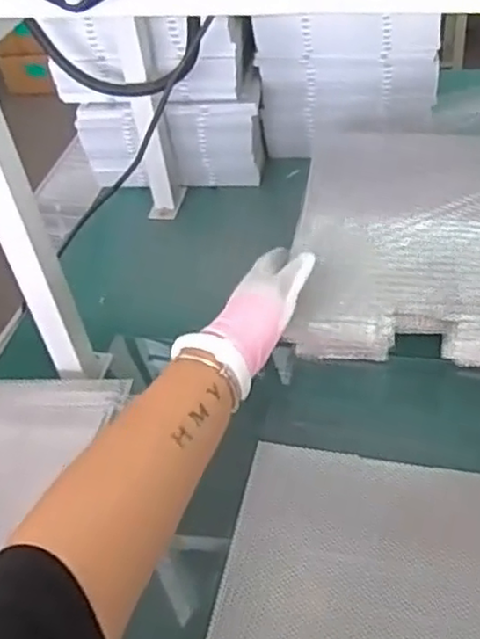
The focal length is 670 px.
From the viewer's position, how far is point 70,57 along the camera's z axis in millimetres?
846

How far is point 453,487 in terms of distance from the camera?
2.094 feet

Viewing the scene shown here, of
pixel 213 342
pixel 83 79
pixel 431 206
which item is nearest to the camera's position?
pixel 213 342

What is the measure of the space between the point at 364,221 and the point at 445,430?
0.26m

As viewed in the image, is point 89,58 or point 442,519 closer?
point 442,519

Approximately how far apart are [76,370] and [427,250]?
0.39 m

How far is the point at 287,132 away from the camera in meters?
0.99

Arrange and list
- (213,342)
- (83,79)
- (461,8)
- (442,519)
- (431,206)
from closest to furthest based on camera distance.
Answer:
(461,8) → (213,342) → (442,519) → (431,206) → (83,79)

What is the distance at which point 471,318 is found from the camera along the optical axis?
62.8cm

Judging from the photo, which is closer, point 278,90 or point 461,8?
point 461,8

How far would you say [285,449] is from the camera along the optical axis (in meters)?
0.68

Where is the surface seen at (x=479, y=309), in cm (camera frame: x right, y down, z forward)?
(23.1, -1.0, 63.1)

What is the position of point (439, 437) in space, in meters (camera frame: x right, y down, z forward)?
(0.228, 0.132, 0.768)

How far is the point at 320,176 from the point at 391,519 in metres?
0.38

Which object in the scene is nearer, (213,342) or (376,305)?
(213,342)

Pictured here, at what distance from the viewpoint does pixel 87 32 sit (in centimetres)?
83.7

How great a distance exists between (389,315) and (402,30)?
0.43 meters

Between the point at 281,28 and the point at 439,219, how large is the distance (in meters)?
0.37

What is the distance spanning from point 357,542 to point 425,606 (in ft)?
0.25

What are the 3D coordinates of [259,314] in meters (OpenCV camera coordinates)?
(0.017, -0.006, 0.561)

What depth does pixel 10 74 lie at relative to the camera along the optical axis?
2507 mm

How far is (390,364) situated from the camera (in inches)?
29.92

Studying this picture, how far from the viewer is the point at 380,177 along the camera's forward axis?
752 mm
